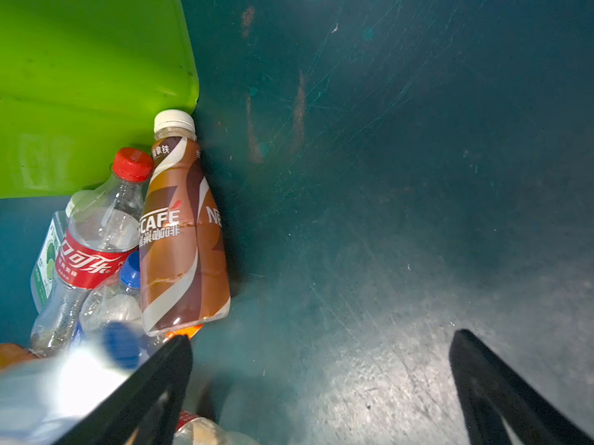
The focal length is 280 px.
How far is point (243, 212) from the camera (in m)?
0.226
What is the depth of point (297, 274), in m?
0.199
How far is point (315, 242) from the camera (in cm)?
19.2
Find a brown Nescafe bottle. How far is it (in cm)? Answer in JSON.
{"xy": [186, 297], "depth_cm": 18.1}
